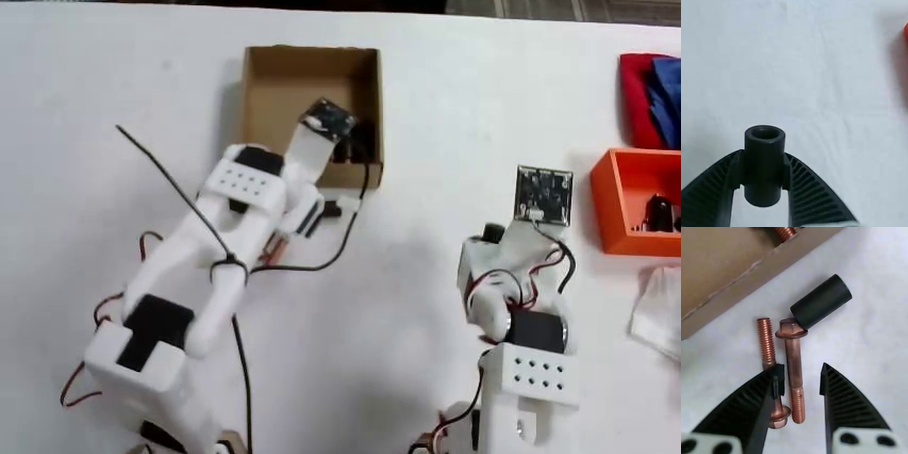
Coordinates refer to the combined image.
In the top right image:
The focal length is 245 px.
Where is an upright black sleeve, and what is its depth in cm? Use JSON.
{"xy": [764, 142], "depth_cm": 11.9}
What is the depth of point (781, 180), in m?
0.132
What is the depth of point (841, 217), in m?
0.085
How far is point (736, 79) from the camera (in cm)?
21.6
